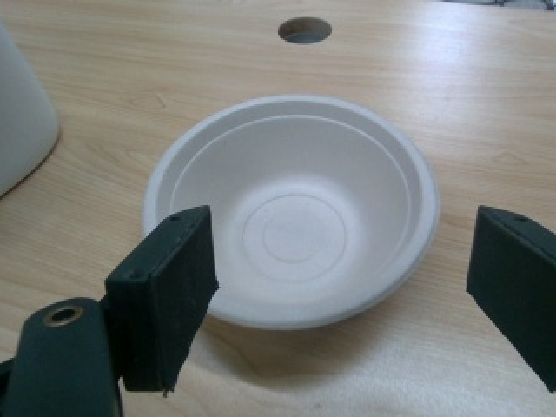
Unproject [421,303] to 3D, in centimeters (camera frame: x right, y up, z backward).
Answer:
(7.1, -4.7, -18.0)

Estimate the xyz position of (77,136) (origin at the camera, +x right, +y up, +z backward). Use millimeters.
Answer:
(-143, 52, -281)

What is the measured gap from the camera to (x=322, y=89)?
0.945 feet

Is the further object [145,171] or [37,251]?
[145,171]

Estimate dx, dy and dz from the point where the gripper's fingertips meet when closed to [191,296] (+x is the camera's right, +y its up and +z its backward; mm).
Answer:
(-37, -11, 26)

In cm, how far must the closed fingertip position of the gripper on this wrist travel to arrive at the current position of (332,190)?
11.3

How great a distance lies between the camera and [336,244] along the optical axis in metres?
0.202

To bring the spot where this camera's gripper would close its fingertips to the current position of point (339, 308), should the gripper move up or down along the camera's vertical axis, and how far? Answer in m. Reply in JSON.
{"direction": "down", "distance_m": 0.028}

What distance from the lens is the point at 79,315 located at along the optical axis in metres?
0.067

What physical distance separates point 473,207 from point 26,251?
25.6 centimetres

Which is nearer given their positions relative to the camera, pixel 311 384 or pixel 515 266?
pixel 515 266

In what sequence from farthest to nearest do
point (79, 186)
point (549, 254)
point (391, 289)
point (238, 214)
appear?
point (79, 186), point (238, 214), point (391, 289), point (549, 254)

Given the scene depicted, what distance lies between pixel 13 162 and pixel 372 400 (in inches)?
9.77

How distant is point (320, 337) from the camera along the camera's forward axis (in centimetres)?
17.5

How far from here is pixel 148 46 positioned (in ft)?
1.147

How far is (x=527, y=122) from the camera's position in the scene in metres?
0.247

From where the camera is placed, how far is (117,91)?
31.0cm

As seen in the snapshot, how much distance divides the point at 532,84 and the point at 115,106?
1.046 feet

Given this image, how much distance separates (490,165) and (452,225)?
0.182ft

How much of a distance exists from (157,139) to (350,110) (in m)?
0.140

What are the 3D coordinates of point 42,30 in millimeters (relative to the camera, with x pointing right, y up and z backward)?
(-226, 172, -381)

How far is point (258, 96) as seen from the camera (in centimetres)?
29.0

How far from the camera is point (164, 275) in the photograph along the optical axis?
7.2 cm

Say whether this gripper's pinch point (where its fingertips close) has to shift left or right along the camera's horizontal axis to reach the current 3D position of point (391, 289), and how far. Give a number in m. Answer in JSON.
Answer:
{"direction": "right", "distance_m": 0.026}

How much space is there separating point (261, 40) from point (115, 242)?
0.722ft

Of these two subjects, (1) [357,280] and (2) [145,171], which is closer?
(1) [357,280]

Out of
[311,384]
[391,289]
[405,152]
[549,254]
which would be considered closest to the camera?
[549,254]
